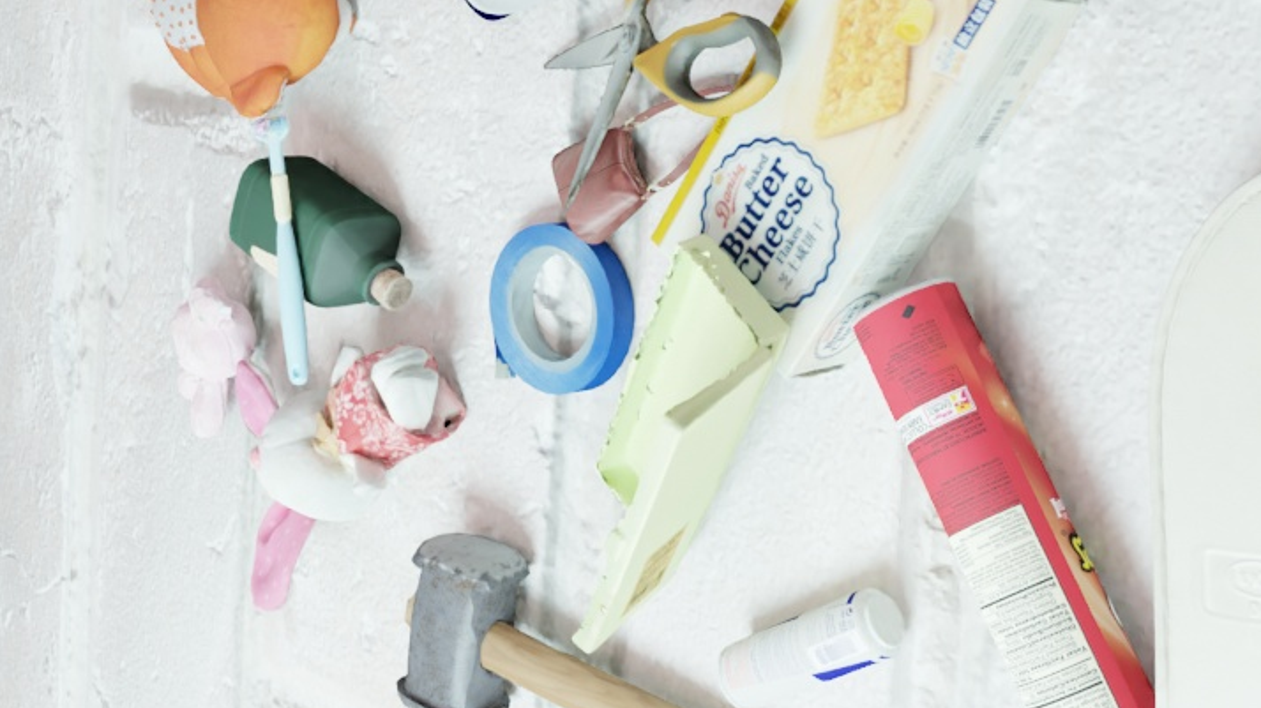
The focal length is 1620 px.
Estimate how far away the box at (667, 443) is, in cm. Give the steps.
Endpoints: (736, 266), (582, 652)
True size ≈ 19.3 cm
Size in pixels = √((736 - 582)² + (652 - 266)²) = 416 px
Depth = focal length · true size / size in pixels = 1620 · 19.3 / 416 = 75.2 cm
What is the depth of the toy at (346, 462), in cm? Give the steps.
Endpoints: (457, 385), (251, 593)
True size ≈ 17.1 cm
Size in pixels = √((457 - 251)² + (593 - 385)²) = 293 px
Depth = focal length · true size / size in pixels = 1620 · 17.1 / 293 = 94.5 cm
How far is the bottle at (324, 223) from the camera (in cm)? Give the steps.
Endpoints: (239, 179), (407, 299)
True size ≈ 12.3 cm
Size in pixels = √((407 - 239)² + (299 - 179)²) = 206 px
Depth = focal length · true size / size in pixels = 1620 · 12.3 / 206 = 96.7 cm
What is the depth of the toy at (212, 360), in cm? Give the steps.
Endpoints: (243, 305), (191, 431)
True size ≈ 8.9 cm
Size in pixels = √((243 - 191)² + (431 - 305)²) = 136 px
Depth = focal length · true size / size in pixels = 1620 · 8.9 / 136 = 106.0 cm
